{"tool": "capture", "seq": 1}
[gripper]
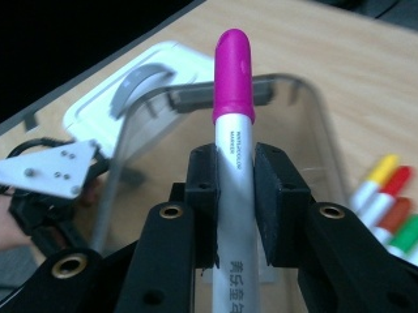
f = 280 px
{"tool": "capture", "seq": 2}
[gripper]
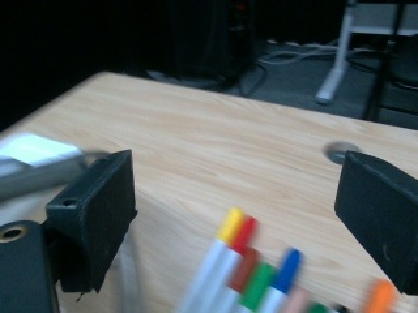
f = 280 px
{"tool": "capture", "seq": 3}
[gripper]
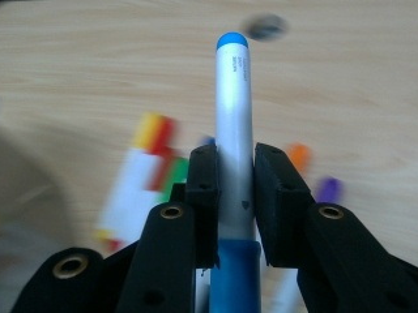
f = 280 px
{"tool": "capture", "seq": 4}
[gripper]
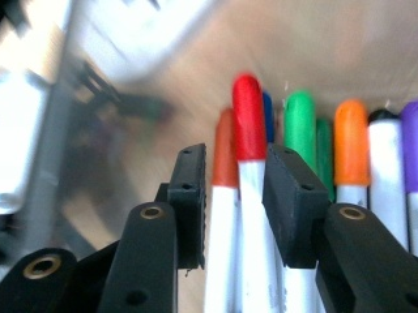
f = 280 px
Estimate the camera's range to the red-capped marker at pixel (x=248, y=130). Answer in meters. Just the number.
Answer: 0.156
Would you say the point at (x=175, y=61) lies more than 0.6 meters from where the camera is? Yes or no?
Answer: No
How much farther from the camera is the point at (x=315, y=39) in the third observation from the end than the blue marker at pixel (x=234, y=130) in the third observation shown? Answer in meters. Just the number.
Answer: 1.896
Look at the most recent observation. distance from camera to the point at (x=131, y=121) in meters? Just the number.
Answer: 0.239
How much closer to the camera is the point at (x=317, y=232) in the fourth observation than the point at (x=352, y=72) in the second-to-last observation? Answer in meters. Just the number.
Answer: 0.204
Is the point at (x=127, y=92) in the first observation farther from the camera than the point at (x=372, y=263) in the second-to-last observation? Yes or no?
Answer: Yes
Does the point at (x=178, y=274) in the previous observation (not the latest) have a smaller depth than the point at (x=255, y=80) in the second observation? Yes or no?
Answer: Yes
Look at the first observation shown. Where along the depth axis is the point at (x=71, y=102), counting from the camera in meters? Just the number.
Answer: 0.483
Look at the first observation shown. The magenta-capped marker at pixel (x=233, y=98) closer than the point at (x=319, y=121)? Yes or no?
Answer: Yes
